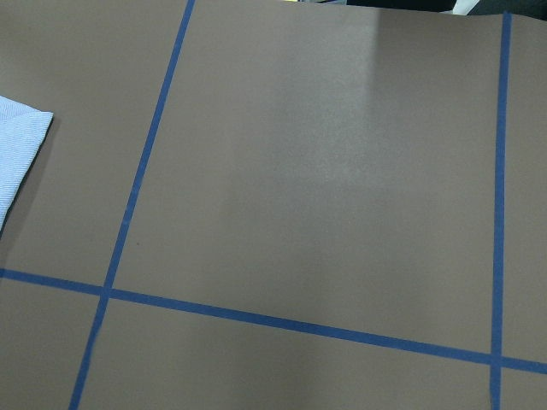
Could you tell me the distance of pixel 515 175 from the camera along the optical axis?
42.6cm

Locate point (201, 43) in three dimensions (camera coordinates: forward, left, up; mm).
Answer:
(508, 94, 207)

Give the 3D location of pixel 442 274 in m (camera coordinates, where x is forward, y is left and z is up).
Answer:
(0.404, -0.171, -0.073)

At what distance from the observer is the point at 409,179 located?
435 millimetres

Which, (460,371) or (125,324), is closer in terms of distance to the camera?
(460,371)

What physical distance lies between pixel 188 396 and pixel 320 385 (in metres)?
0.13

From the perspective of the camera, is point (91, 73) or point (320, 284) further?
point (91, 73)

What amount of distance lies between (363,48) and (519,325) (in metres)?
0.35

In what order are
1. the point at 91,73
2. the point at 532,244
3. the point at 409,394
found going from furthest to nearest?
1. the point at 91,73
2. the point at 532,244
3. the point at 409,394

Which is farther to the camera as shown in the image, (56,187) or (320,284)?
(56,187)

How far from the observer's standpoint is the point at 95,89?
501 mm

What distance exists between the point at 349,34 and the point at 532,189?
0.28m

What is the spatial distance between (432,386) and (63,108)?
52.4 cm

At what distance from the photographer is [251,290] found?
0.41 meters

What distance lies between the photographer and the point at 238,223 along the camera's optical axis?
1.429ft

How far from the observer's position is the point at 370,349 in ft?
1.28

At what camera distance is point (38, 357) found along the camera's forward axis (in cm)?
41.1

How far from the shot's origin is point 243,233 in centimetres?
43.2

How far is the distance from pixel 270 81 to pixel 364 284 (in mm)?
263

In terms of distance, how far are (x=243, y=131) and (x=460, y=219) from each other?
26.0 cm

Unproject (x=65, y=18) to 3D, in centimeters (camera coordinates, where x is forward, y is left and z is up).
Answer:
(53.8, 28.6, 25.3)

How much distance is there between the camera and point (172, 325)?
41.0cm

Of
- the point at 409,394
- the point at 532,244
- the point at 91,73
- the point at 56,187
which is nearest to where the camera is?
the point at 409,394
